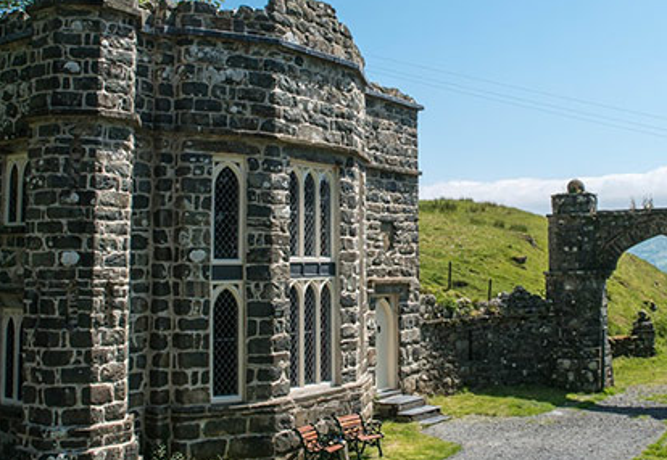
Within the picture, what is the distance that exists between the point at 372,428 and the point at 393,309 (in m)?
5.14

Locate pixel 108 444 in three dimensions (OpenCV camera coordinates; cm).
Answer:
(-352, 337, 1215)

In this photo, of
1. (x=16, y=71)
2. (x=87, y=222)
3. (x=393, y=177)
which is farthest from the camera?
(x=393, y=177)

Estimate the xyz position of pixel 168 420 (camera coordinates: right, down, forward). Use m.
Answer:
(-2.88, 3.33, 13.43)

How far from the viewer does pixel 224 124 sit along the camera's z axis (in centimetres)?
1368

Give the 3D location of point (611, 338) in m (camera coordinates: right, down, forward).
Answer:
(10.97, 4.28, 28.46)

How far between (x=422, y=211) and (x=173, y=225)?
36.3 m

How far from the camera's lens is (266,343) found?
1392 centimetres

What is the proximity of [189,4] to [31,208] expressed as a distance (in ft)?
15.3

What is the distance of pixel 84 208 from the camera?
39.7 ft

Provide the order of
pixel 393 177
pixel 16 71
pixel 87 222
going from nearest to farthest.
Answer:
pixel 87 222
pixel 16 71
pixel 393 177

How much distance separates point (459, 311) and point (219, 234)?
1105 cm

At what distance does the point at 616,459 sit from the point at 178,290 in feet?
31.2

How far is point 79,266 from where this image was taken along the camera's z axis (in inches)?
474

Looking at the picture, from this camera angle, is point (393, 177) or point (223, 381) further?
point (393, 177)

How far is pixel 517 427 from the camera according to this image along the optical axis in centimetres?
1823

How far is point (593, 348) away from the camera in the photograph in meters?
22.8

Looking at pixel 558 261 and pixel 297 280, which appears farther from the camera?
pixel 558 261

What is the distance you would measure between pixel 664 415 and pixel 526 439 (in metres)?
5.07

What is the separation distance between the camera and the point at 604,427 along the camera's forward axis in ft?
59.8

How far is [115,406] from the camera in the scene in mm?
12292

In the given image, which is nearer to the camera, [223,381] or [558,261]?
[223,381]

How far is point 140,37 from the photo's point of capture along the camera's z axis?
13.3m
